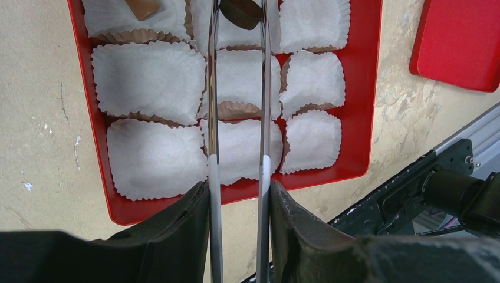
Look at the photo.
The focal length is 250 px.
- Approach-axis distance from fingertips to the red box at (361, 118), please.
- Estimated 121 mm.
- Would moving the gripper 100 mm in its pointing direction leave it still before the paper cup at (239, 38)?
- yes
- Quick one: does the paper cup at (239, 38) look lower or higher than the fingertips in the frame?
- In the frame, the paper cup at (239, 38) appears higher than the fingertips.
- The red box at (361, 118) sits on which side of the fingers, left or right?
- The red box at (361, 118)? right.
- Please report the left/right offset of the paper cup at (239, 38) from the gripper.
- 6 mm left, roughly.
